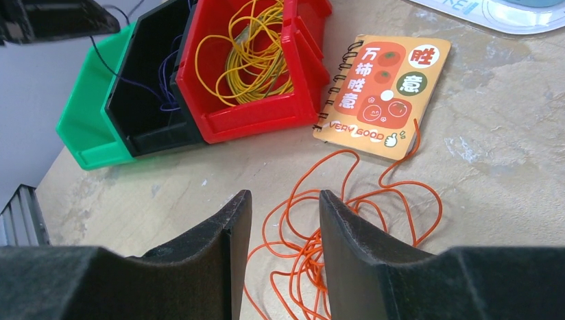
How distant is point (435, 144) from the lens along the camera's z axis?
0.683ft

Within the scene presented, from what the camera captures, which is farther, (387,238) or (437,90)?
(437,90)

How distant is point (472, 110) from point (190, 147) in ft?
0.859

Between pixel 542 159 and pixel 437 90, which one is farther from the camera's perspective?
pixel 437 90

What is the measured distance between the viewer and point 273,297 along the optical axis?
0.230 m

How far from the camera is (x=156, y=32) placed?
393mm

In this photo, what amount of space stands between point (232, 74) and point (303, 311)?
0.766 feet

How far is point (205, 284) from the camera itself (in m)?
0.065

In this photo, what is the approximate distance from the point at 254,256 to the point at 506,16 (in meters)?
0.267

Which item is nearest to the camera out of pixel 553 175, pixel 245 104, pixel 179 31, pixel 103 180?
pixel 553 175

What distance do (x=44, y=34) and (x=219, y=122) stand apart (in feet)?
0.484

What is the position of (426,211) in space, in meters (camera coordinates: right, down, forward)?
(0.096, 0.034, 0.195)

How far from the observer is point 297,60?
0.221 meters

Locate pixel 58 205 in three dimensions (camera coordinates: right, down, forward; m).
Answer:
(-0.372, 0.077, 0.495)

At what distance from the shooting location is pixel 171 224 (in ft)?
1.071

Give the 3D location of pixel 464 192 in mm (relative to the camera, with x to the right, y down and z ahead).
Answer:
(117, 21, 187)

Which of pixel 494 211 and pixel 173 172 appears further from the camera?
pixel 173 172

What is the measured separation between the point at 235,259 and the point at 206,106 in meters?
0.213

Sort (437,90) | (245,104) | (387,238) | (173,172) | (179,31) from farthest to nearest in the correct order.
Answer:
(179,31)
(173,172)
(245,104)
(437,90)
(387,238)

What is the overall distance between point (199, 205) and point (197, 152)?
0.067 meters

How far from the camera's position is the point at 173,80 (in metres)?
0.278

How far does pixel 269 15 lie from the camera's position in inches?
11.76

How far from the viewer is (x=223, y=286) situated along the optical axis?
8.3 cm
